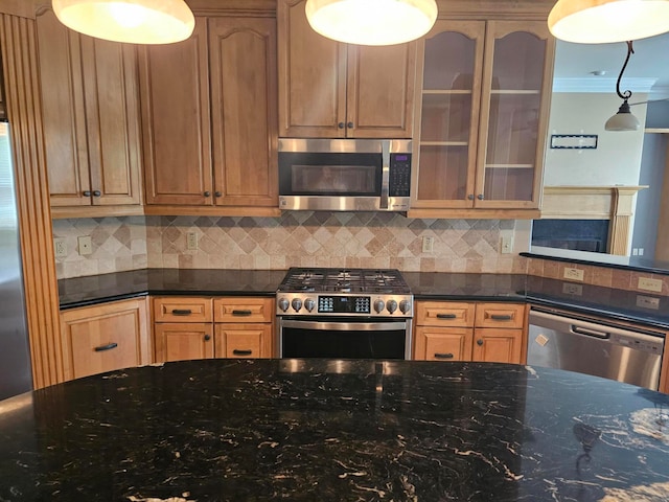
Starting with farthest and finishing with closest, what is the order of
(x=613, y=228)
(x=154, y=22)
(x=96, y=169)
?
(x=613, y=228), (x=96, y=169), (x=154, y=22)

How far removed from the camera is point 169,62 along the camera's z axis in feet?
8.40

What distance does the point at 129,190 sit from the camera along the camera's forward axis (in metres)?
2.58

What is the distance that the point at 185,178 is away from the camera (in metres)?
2.67

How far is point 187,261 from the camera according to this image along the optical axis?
3.06 metres

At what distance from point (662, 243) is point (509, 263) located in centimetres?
486

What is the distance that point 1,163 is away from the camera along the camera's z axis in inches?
68.9

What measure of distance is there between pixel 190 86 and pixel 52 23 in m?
0.73

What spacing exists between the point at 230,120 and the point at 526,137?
6.10ft

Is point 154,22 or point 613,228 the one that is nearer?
point 154,22

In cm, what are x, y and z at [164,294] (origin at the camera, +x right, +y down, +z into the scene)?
(-99, 25, 246)

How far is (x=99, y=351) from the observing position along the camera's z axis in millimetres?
2309

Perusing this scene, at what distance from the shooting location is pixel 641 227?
632 centimetres

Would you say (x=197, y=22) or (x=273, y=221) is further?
(x=273, y=221)

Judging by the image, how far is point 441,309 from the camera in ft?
8.04

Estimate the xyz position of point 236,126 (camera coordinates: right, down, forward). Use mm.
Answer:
(-612, -782, 2633)

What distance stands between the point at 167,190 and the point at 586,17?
2.34 metres

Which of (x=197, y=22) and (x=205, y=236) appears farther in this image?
(x=205, y=236)

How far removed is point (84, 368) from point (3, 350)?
1.52 feet

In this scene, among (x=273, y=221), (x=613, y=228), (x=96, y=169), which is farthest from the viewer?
(x=613, y=228)

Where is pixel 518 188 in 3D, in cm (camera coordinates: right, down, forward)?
(118, -40, 269)

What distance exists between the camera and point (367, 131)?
2561 mm

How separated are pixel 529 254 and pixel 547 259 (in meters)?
0.13
